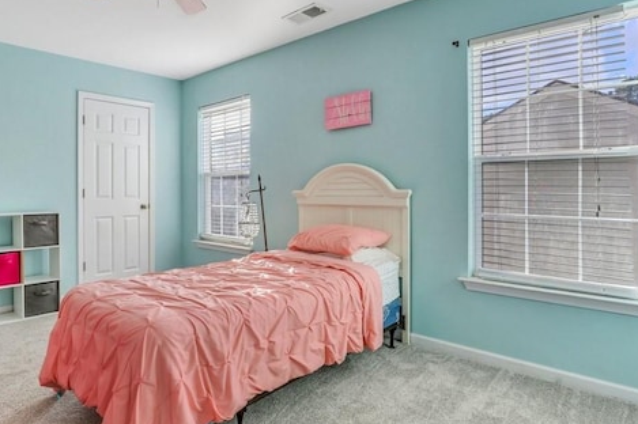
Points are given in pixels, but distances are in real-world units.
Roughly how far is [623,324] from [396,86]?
2.07m

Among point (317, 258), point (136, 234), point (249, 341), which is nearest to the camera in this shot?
point (249, 341)

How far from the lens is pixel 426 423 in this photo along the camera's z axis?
2.18 m

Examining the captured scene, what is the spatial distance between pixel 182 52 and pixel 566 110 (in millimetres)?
3343

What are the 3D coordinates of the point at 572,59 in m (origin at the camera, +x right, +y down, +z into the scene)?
(1.49, -0.91, 2.59)

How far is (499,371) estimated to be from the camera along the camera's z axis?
2817 mm

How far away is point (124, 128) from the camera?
452 centimetres

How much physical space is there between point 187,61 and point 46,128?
1.61m

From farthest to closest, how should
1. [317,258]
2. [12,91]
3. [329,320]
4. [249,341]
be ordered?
[12,91] → [317,258] → [329,320] → [249,341]

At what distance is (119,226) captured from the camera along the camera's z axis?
4.54 metres

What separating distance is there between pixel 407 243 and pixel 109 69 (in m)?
3.71

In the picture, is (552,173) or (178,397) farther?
(552,173)

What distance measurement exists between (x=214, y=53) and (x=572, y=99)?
10.4 ft

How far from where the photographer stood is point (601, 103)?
2502 millimetres

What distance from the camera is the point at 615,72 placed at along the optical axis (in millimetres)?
2455

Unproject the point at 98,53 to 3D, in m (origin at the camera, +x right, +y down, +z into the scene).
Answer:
(-2.27, -1.63, 3.95)

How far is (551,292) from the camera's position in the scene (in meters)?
2.66

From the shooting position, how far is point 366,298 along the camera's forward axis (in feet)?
8.78

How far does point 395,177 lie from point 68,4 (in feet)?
9.30

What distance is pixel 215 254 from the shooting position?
4.75 meters

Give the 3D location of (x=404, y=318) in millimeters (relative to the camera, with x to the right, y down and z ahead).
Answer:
(630, 803, 3238)

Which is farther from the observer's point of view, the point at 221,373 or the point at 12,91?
the point at 12,91

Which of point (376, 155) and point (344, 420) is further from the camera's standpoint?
point (376, 155)
